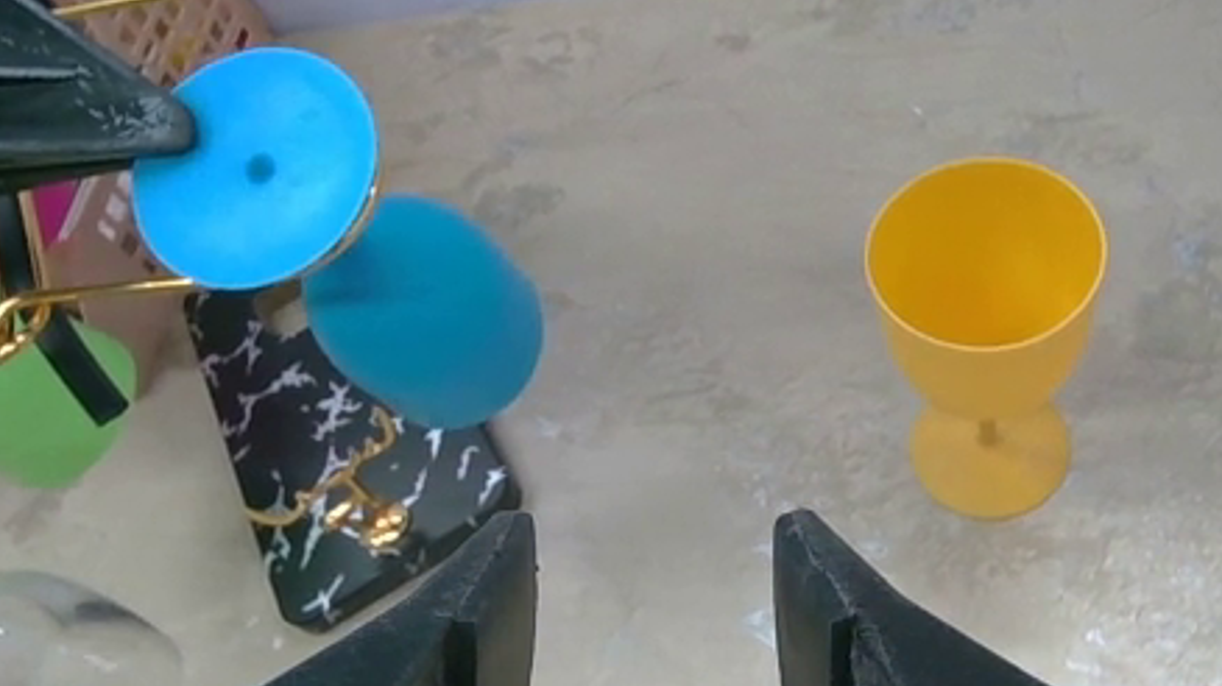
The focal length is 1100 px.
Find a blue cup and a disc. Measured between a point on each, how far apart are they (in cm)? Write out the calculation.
Blue cup: at (422, 313), depth ≈ 38.4 cm
Disc: at (272, 188), depth ≈ 31.9 cm
Difference in the image plane ≈ 4.3 cm
Depth difference = 38.4 - 31.9 = 6.5 cm
Total distance = sqrt(difference in the image plane^2 + depth difference^2) = sqrt(4.3^2 + 6.5^2) = 7.8 cm
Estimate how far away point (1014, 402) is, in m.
0.415
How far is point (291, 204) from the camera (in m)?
0.316
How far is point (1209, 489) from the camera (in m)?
0.495
